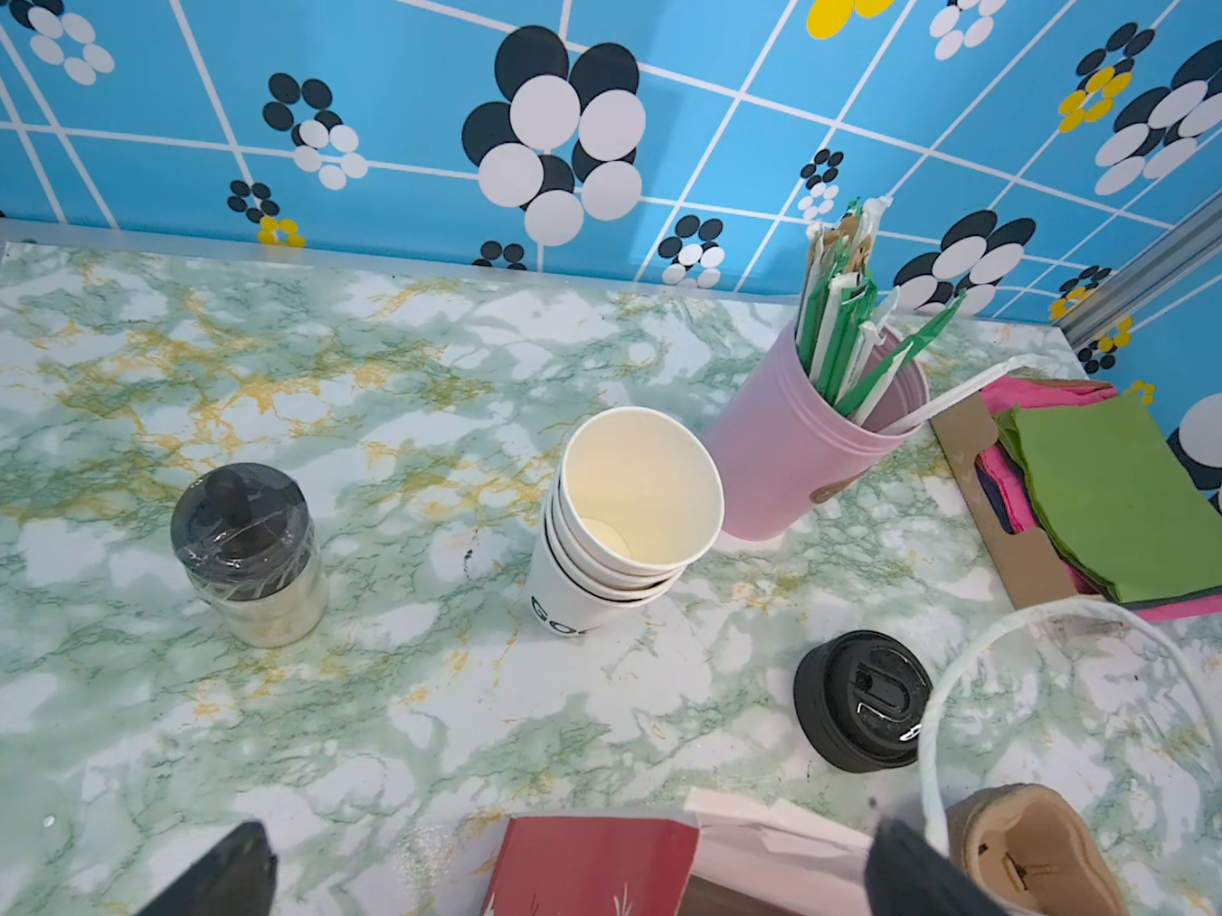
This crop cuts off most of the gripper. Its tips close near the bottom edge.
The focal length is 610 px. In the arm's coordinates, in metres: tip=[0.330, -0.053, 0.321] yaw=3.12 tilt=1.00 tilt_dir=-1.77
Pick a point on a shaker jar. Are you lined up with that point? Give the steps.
Shaker jar: pixel (242, 522)
Where the gripper would land if it went straight down: (422, 865)
Offset right in the image: about -0.109 m
Offset up in the image: about 0.139 m
Image right, in the arm's axes = (cos(yaw), sin(yaw)) = (cos(3.12), sin(3.12)) = (-1.000, 0.022)
Image up, in the arm's axes = (-sin(yaw), cos(yaw)) = (-0.022, -1.000)
Move = offset right * image right + offset up * image up = -0.109 * (-1.000, 0.022) + 0.139 * (-0.022, -1.000) = (0.106, -0.141) m
Goal = tip + move = (0.330, -0.053) + (0.106, -0.141) = (0.436, -0.194) m
Length of the move = sqrt(0.106^2 + (-0.141)^2) = 0.176 m
Lined up (within 0.02 m)? 0.176 >= 0.02, so no
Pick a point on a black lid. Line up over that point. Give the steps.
Black lid: pixel (864, 684)
Where the gripper would land if it went straight down: (422, 865)
Offset right in the image: about 0.290 m
Offset up in the image: about 0.101 m
Image right, in the arm's axes = (cos(yaw), sin(yaw)) = (cos(3.12), sin(3.12)) = (-1.000, 0.022)
Image up, in the arm's axes = (-sin(yaw), cos(yaw)) = (-0.022, -1.000)
Move = offset right * image right + offset up * image up = 0.290 * (-1.000, 0.022) + 0.101 * (-0.022, -1.000) = (-0.292, -0.095) m
Goal = tip + move = (0.330, -0.053) + (-0.292, -0.095) = (0.038, -0.148) m
Length of the move = sqrt((-0.292)^2 + (-0.095)^2) = 0.307 m
Lined up before the move (within 0.02 m)? 0.307 >= 0.02, so no
